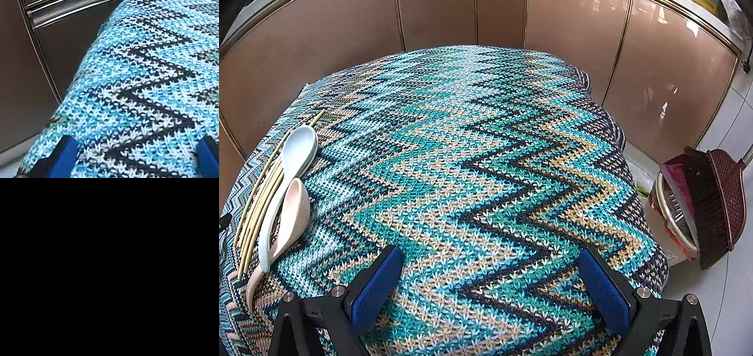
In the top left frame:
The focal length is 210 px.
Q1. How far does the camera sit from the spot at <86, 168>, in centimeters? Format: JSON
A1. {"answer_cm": 11.0}

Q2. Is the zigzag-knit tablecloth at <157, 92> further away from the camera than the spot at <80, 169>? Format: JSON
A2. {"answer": true}

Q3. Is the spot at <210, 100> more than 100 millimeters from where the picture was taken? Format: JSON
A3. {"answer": true}

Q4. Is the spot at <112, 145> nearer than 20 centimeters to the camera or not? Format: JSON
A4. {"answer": true}

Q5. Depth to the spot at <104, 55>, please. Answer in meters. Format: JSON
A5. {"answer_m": 0.162}

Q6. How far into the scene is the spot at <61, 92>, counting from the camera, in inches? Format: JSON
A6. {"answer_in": 18.3}

